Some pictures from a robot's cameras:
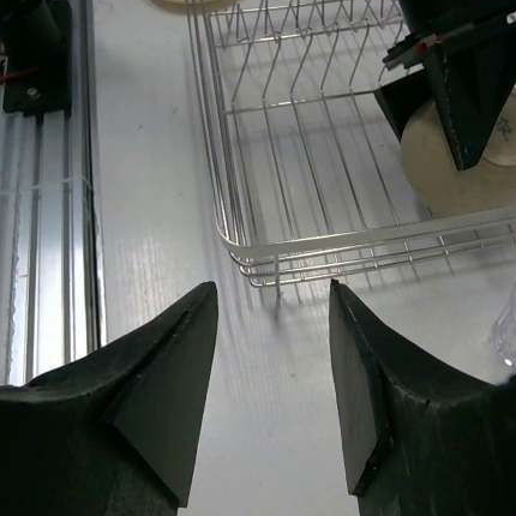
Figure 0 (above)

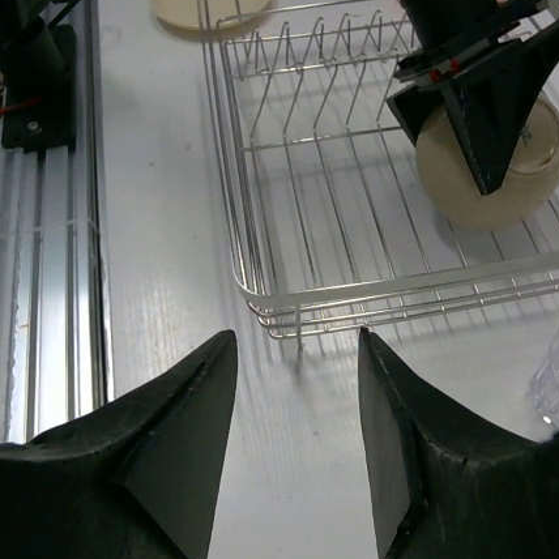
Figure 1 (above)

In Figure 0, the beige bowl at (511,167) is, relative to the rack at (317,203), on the right.
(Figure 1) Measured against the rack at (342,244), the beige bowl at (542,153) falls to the right in the image.
